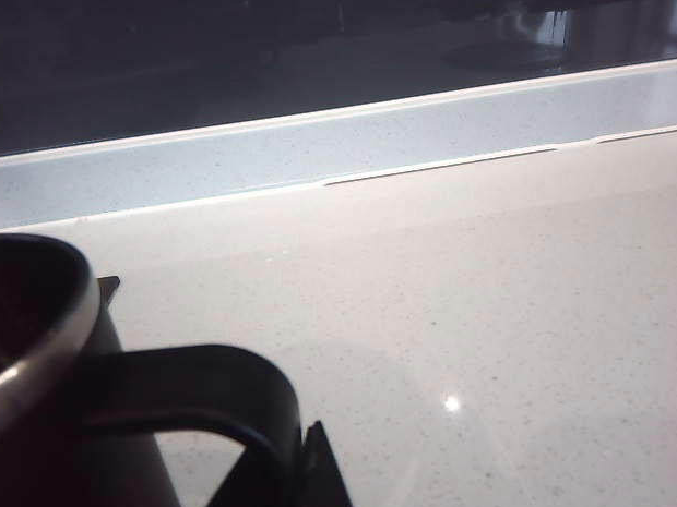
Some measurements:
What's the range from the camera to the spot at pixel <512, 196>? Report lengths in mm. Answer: That's 350mm.
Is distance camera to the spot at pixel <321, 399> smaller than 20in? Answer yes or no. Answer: yes
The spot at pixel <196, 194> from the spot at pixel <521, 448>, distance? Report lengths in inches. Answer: The distance is about 12.0in.
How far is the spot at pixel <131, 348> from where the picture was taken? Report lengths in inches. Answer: About 9.8in from the camera.
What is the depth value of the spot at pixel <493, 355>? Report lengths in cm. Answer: Somewhere near 21.6cm.
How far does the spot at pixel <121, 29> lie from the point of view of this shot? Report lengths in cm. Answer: Depth: 35.3cm.
